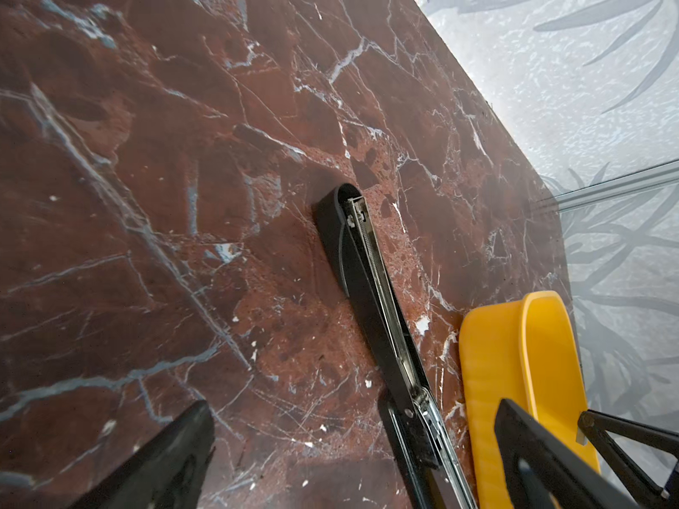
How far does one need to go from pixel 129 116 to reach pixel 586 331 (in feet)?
2.843

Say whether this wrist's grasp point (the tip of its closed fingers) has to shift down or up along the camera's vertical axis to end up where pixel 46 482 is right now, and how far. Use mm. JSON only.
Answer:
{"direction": "down", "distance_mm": 21}

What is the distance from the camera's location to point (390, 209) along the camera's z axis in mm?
248

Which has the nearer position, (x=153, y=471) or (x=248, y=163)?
(x=153, y=471)

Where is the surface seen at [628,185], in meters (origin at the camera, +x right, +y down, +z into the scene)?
(0.671, -0.149, 0.626)

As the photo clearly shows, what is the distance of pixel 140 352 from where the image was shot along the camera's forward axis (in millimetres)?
123

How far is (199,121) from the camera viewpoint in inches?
6.12

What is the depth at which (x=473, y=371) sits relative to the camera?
25.5 centimetres

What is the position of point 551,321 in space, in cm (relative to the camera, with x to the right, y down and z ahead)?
(24.9, 7.4, 32.3)

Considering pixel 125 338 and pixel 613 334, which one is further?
pixel 613 334

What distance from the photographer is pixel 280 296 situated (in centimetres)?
16.7

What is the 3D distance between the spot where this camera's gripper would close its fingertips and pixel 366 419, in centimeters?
11.0

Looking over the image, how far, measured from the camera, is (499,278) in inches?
14.67

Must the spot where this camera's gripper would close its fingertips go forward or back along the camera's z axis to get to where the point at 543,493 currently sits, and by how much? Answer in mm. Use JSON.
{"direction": "back", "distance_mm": 20}

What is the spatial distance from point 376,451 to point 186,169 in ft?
0.646

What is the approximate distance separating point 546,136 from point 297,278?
64.3cm

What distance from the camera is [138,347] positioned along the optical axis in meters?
0.123

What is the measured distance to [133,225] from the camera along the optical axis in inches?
5.09

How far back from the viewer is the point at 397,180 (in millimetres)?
262

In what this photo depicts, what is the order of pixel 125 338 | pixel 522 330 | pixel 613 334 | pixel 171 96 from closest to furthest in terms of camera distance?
pixel 125 338, pixel 171 96, pixel 522 330, pixel 613 334

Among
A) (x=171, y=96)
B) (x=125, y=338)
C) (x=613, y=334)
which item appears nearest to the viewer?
(x=125, y=338)

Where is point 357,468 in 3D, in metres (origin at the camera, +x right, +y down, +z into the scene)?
(0.012, 0.125, 0.179)

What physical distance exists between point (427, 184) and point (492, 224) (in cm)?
15.4

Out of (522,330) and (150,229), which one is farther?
(522,330)

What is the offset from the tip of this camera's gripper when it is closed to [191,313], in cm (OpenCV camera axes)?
(-7.3, -2.5, 4.3)

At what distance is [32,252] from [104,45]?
91 millimetres

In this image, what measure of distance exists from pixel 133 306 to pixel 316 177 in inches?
4.93
